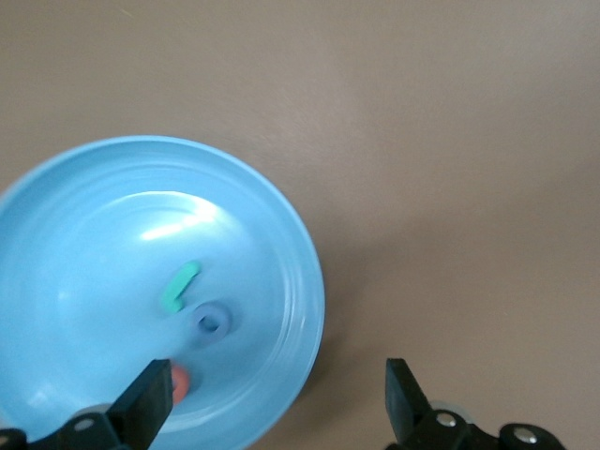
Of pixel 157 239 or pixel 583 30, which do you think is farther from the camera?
pixel 583 30

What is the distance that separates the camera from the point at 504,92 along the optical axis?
0.26 meters

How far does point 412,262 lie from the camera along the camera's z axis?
0.26 metres

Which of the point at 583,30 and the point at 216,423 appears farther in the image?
the point at 583,30

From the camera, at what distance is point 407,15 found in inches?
9.83

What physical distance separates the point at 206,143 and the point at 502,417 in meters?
0.29

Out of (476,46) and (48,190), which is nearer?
(48,190)

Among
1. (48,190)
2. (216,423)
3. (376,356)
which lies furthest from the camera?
(376,356)

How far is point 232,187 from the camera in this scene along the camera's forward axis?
0.22m

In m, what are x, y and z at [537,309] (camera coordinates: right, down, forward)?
(0.177, 0.061, 0.272)

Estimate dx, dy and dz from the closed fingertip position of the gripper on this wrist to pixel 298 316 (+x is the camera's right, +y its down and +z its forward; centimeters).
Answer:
(0.8, -0.7, 6.5)

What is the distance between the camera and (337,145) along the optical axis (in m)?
0.25

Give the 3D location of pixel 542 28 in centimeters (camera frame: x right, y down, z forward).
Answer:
(17.6, -14.8, 26.6)

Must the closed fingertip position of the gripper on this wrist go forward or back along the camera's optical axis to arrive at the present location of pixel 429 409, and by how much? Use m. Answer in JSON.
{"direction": "back", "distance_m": 0.051}

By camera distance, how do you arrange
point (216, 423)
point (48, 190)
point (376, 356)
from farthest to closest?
point (376, 356) > point (216, 423) > point (48, 190)

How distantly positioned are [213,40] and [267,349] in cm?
20.1

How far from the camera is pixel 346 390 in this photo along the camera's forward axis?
25.1 centimetres

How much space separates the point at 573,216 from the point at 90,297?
1.128 ft

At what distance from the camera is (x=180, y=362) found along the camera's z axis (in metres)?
0.23

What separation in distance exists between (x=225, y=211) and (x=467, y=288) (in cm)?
18.0

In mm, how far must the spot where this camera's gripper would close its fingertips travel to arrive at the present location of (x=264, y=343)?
72

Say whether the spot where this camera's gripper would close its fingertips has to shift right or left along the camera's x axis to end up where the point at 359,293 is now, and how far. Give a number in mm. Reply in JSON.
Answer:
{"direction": "right", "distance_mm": 49}

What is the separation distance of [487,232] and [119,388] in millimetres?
270

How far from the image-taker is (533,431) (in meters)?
0.09

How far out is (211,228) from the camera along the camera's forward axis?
0.23 m

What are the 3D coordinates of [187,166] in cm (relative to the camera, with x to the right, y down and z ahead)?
(-7.0, -3.8, 21.8)

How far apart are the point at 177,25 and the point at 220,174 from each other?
0.328 ft
